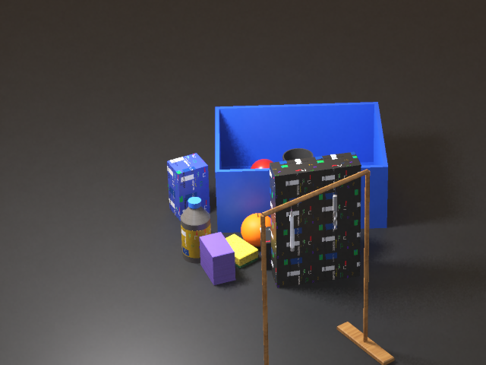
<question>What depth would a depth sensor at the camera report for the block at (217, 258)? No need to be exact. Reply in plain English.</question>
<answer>Depth: 400 centimeters.</answer>
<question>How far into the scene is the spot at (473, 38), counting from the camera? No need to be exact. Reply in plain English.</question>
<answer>About 499 centimeters.</answer>
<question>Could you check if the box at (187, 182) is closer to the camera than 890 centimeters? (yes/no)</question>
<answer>yes</answer>
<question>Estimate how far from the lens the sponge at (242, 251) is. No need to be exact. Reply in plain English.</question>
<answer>409 centimeters from the camera.</answer>
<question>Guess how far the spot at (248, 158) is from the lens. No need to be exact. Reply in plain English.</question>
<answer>The spot at (248, 158) sits about 444 centimeters away.</answer>
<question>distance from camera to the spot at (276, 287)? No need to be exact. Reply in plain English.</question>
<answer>Approximately 402 centimeters.</answer>
